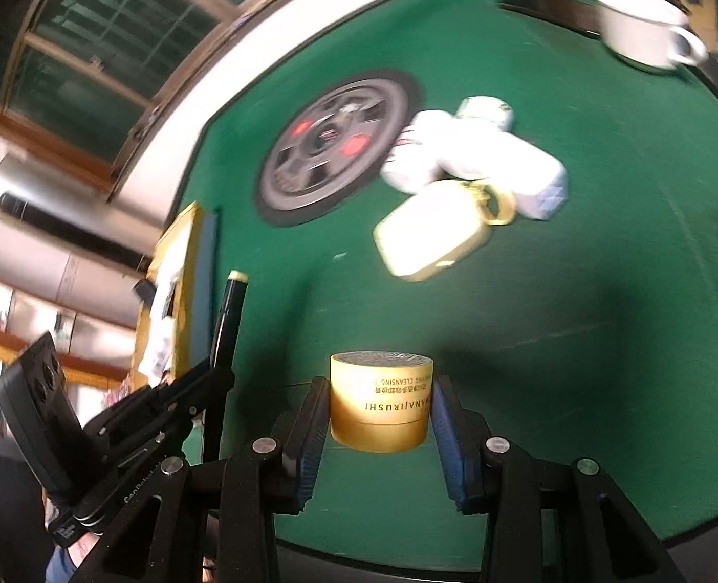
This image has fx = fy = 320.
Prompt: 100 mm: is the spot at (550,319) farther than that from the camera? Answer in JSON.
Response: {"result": true}

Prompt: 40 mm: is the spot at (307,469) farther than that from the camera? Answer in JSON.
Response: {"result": true}

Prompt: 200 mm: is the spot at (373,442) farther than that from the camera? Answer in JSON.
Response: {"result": false}

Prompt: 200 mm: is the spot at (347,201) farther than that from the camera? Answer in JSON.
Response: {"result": true}

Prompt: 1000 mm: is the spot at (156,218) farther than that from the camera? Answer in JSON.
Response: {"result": true}

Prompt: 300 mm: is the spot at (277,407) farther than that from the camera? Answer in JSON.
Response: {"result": false}

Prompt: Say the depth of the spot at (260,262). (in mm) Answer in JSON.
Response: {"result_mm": 324}

